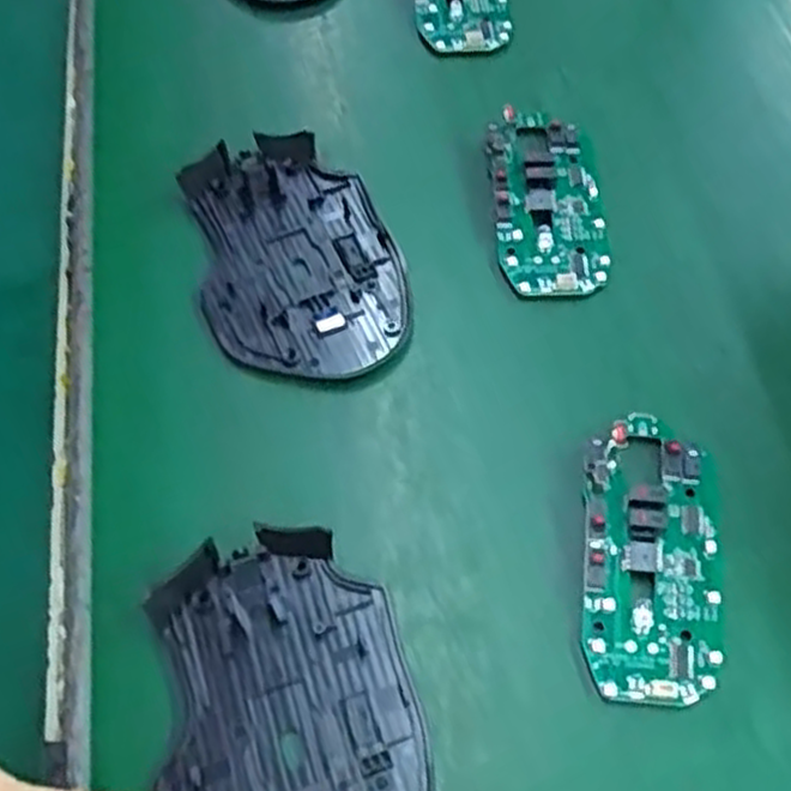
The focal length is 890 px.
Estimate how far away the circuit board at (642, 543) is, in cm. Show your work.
Endpoints: (652, 415), (650, 706)
Physical span ≈ 9.7 cm
Apparent span = sqrt((652 - 650)^2 + (706 - 415)^2) = 291 px
Distance = focal length * physical span / apparent span = 890 * 9.7 / 291 = 29.7 cm
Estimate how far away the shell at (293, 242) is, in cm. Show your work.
Endpoints: (302, 131), (302, 380)
Physical span ≈ 9.7 cm
Apparent span = 380 - 131 = 249 px
Distance = focal length * physical span / apparent span = 890 * 9.7 / 249 = 34.7 cm
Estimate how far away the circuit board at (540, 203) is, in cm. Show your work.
Endpoints: (538, 113), (556, 298)
Physical span ≈ 7.7 cm
Apparent span = sqrt((556 - 538)^2 + (298 - 113)^2) = 186 px
Distance = focal length * physical span / apparent span = 890 * 7.7 / 186 = 36.8 cm
